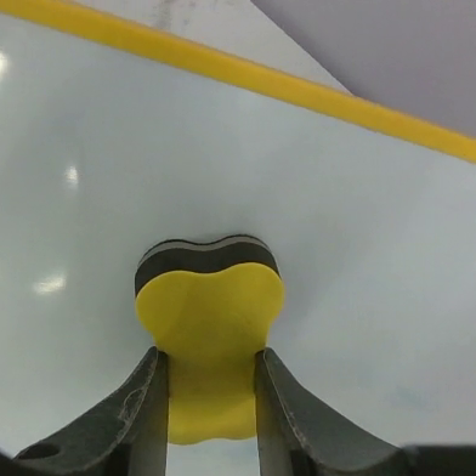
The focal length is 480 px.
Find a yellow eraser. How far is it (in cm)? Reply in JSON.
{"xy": [209, 310], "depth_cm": 13.4}
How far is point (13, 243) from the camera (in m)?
0.146
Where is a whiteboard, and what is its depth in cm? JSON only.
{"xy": [15, 242], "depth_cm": 14.6}
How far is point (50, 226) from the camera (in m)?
0.145
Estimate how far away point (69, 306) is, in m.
0.156
